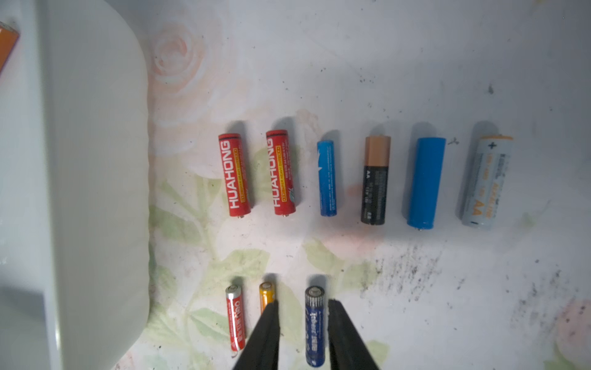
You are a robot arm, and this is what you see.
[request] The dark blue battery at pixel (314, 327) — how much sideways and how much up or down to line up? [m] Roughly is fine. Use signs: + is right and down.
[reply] [+0.01, +0.05]
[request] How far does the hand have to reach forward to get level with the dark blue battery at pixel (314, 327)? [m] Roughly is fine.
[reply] 0.02
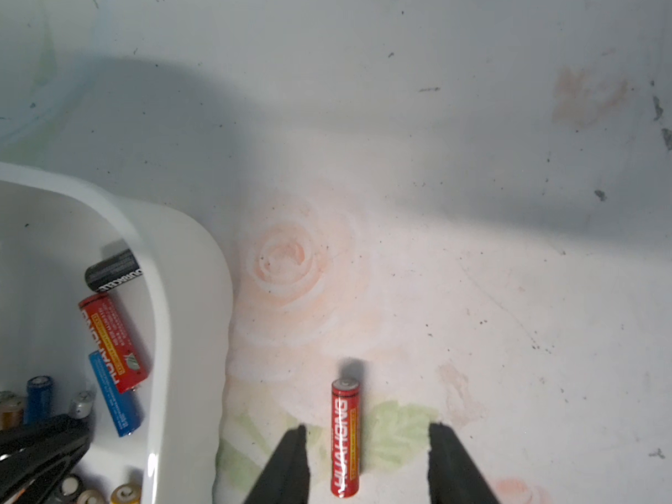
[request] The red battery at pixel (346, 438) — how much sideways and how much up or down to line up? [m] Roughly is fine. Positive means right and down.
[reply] [+0.00, +0.07]
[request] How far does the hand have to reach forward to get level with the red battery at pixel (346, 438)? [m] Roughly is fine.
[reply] 0.05
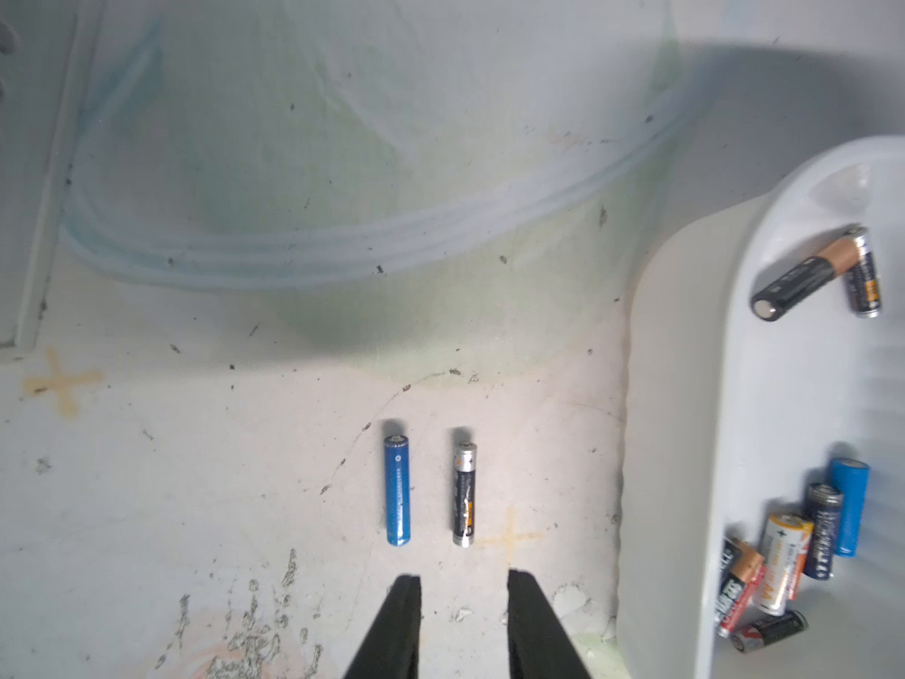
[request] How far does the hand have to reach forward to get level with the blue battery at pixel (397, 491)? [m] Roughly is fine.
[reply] 0.05
